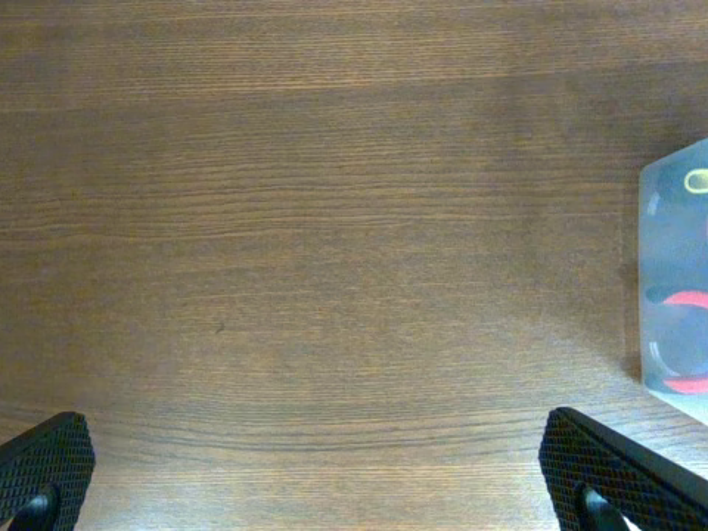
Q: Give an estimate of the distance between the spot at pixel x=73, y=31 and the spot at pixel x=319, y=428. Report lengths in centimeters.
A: ~35.5 cm
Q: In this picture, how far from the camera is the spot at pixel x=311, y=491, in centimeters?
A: ~35.1 cm
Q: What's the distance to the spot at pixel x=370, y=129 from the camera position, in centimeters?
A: ~35.3 cm
